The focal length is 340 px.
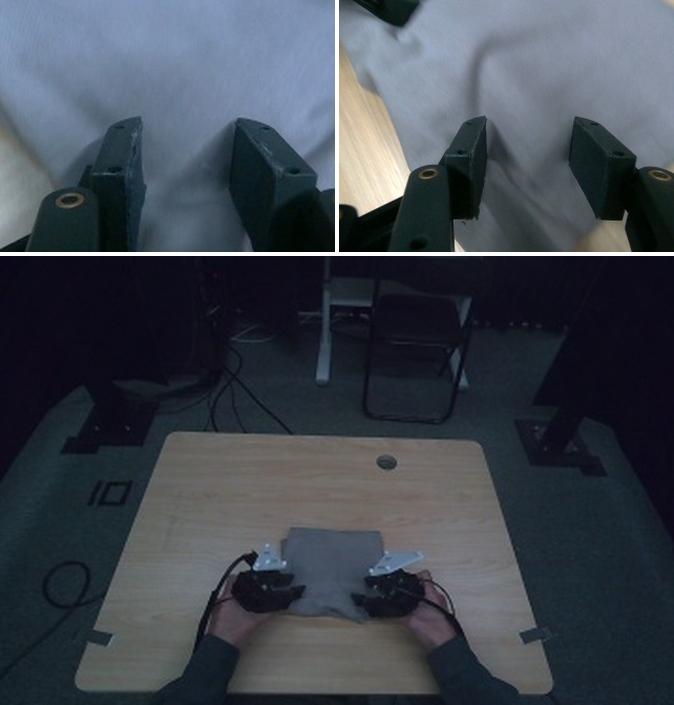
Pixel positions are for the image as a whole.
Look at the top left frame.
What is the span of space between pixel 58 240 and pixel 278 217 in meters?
0.047

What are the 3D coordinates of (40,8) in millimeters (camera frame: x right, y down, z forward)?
(-51, -48, 136)

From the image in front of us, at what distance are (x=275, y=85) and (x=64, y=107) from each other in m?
0.076

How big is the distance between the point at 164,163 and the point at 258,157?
0.102ft

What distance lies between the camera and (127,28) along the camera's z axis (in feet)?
0.447

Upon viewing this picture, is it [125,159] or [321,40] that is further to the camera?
[321,40]

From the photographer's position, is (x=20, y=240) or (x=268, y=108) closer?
(x=20, y=240)

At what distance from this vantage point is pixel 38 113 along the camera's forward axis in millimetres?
111

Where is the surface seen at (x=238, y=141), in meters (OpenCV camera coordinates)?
(0.020, 0.005, 0.098)

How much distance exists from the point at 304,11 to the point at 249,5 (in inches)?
0.99

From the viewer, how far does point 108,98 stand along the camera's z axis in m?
0.116

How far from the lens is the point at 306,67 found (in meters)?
0.133

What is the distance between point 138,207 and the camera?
0.089 metres

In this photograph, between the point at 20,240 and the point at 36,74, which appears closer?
the point at 20,240

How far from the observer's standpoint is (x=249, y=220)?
8.7 cm

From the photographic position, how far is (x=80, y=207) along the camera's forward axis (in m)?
0.068

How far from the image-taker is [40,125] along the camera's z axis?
10.8 centimetres
